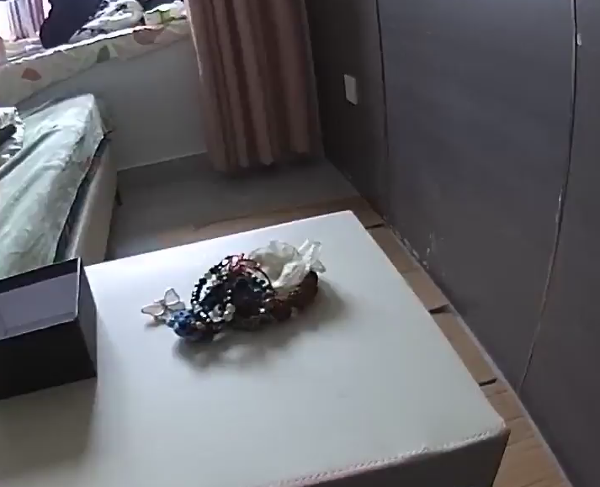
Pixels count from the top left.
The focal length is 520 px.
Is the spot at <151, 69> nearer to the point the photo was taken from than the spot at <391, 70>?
No
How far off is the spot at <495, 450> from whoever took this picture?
I'd say 0.31 m.
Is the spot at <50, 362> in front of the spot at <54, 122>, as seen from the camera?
Yes
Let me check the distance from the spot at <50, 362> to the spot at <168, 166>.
The distance is about 1.71 m.
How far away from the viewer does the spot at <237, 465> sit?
0.30 m from the camera.
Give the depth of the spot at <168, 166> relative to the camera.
Depth: 2.01 m.
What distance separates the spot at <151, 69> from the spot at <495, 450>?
Around 1.85 m, point to point.
